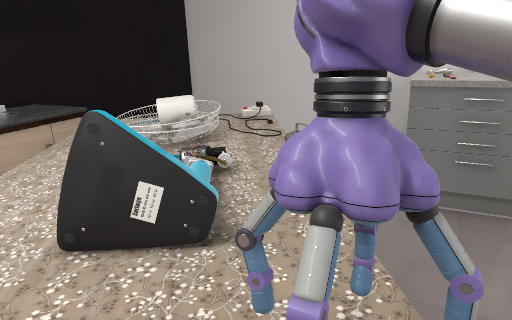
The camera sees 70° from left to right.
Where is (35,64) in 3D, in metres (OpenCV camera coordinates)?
(-1.375, -0.596, 2.278)

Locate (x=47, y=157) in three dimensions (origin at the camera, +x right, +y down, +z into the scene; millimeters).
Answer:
(-739, -9, 1294)

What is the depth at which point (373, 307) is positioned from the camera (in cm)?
50.7

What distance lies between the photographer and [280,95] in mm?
3317

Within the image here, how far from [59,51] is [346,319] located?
2563 millimetres

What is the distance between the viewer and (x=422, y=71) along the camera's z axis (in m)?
2.747

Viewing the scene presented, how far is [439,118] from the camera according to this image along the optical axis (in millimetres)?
2287

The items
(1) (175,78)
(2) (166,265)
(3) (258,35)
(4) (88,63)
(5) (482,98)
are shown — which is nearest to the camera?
(2) (166,265)

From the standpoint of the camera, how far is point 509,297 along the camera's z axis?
5.338ft

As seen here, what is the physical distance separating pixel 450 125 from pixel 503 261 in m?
0.835

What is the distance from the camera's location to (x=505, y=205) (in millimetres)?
2319

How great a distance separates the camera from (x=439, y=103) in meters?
2.263

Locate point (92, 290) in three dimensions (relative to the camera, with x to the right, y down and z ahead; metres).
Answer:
(-0.253, 0.202, 0.566)

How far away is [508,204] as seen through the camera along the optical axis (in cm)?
231.0

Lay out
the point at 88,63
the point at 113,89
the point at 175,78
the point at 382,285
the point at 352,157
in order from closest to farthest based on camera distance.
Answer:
the point at 352,157 → the point at 382,285 → the point at 88,63 → the point at 113,89 → the point at 175,78

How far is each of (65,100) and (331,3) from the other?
2636mm

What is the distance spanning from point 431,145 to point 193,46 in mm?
2363

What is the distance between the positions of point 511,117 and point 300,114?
62.91 inches

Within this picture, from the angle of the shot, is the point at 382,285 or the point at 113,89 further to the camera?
the point at 113,89

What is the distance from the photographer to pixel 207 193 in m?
0.654

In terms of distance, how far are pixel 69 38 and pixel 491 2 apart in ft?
9.060

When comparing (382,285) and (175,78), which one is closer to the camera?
(382,285)

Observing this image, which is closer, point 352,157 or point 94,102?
point 352,157
